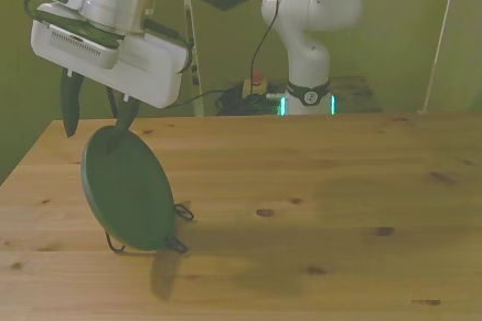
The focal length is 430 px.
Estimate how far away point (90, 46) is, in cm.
52.7
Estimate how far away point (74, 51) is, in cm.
53.5
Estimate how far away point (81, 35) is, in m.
0.528
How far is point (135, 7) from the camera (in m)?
0.486
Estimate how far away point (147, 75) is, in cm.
51.9
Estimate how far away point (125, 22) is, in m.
0.490
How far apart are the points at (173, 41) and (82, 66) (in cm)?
12.6
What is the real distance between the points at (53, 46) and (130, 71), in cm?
11.0
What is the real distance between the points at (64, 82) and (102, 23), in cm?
12.1
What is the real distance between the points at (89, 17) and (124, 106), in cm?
11.7
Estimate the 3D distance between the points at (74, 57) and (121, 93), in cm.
7.3
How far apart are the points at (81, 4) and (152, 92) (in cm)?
12.5
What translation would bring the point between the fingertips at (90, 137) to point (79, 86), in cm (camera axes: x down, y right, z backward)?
-6.8, -0.9, 1.8
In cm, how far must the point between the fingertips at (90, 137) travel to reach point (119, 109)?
7.5
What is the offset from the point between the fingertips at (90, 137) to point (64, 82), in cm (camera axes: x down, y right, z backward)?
-7.2, -2.3, 3.3
